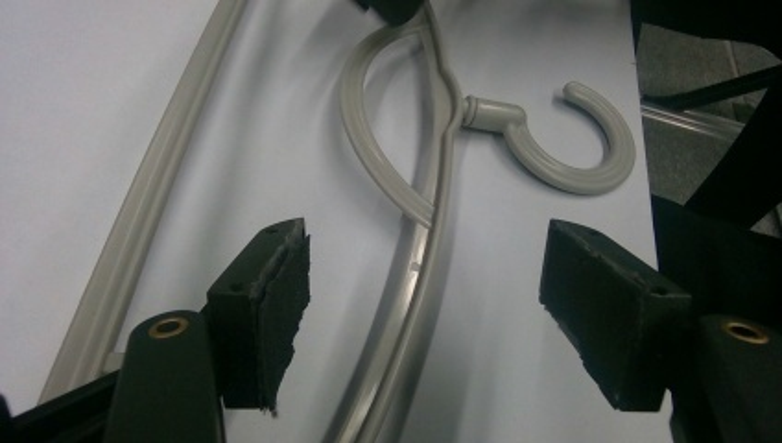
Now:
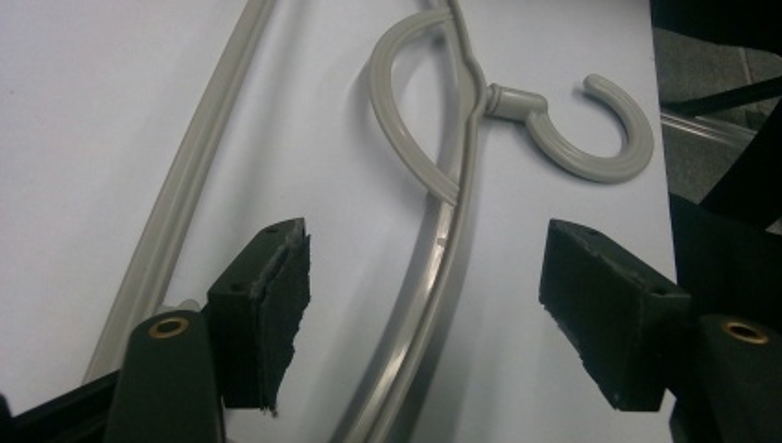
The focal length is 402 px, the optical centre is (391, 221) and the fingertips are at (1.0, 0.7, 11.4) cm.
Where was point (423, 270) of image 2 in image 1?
[397, 295]
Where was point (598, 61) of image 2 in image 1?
[578, 68]
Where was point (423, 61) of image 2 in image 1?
[397, 73]
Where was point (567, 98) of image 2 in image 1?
[546, 108]
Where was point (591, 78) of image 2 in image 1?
[570, 86]
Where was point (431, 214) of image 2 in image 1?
[405, 236]
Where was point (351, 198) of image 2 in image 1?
[323, 222]
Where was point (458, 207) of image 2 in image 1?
[433, 228]
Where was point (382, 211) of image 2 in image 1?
[357, 234]
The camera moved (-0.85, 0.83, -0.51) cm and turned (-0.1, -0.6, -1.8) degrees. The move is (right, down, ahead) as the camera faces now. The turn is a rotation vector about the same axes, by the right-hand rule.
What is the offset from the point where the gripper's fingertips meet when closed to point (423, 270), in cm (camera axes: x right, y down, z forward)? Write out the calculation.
Match in image 1: (397, 295)
Lens distortion: small
Corrected for the turn = (397, 295) rotated by (0.1, 0.6, 1.8) degrees = (399, 295)
Disparity in y = 295 − 270 = 25 px
Pixels from centre = 295 − 221 = 74 px
Depth = (focal length × move down − pixels from centre × move ahead) ÷ disparity = (402 × 0.83 − 74 × (-0.51)) ÷ 25 = (333.66 − (-37.74)) ÷ 25 = 371.4 ÷ 25 = 14.9 cm
Right of the camera = (x − centre x) × depth ÷ focal length = (423 − 391) × 14.9 ÷ 402 = 1.2 cm
Down from the camera = (y − centre y) × depth ÷ focal length = (270 − 221) × 14.9 ÷ 402 = 1.8 cm
From the fingertips = (right, down, depth) − fingertips = (1.2, 1.8, 14.9) − (1.0, 0.7, 11.4) = (0.2, 1.1, 3.5) cm
Between the fingers? no
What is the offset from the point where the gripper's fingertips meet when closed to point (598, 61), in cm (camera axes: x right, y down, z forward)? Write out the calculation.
Match in image 1: (578, 68)
Lens distortion: small
Corrected for the turn = (578, 68) rotated by (0.1, 0.6, 1.8) degrees = (588, 72)
Disparity in y = 72 − 61 = 11 px
Pixels from centre = 72 − 221 = -149 px
Depth = (focal length × move down − pixels from centre × move ahead) ÷ disparity = (402 × 0.83 − (-149) × (-0.51)) ÷ 11 = (333.66 − 75.99) ÷ 11 = 257.67 ÷ 11 = 23.4 cm
Right of the camera ≈ 12.1 cm
Down from the camera ≈ -9.5 cm
From the fingertips = (right, down, depth) − fingertips = (12.1, -9.5, 23.4) − (1.0, 0.7, 11.4) = (11.1, -10.2, 12.0) cm
Between the fingers? no
